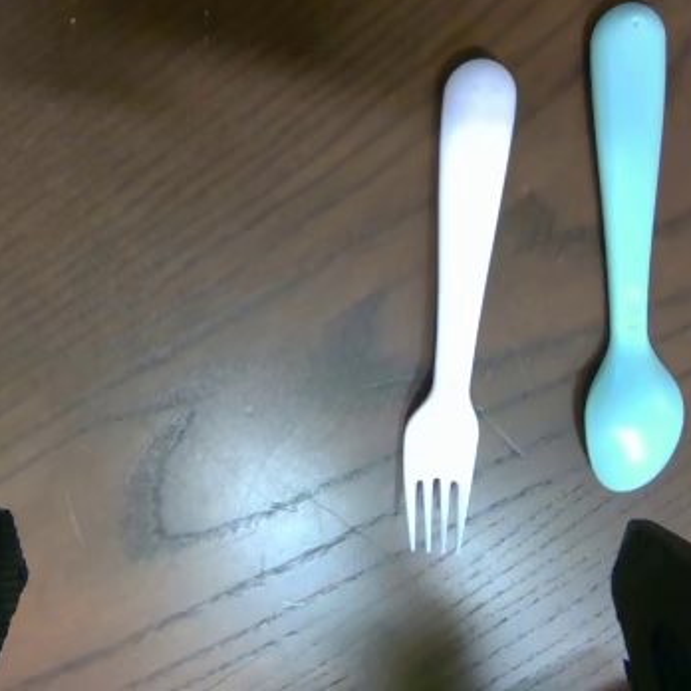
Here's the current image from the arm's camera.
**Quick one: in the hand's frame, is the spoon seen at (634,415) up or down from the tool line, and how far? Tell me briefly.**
Move 42 mm down.

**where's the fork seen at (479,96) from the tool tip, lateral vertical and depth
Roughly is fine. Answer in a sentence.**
Along the gripper's own axes, the fork seen at (479,96) is offset from the fingertips by 50 mm to the right, 55 mm up and 129 mm forward.

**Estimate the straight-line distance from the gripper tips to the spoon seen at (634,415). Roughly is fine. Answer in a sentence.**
The distance separating the spoon seen at (634,415) from the fingertips is 159 mm.

